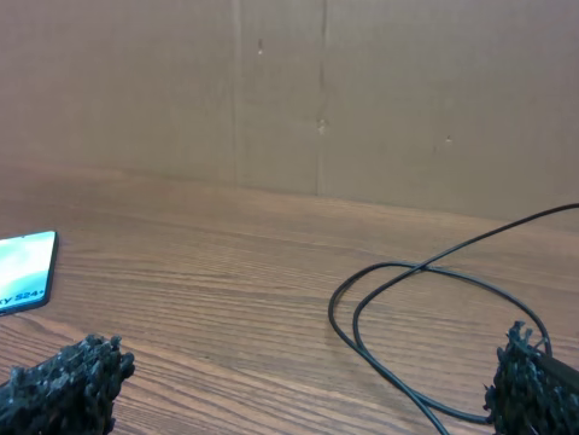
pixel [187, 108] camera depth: 675 millimetres
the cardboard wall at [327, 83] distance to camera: 583 millimetres
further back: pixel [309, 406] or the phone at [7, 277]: the phone at [7, 277]
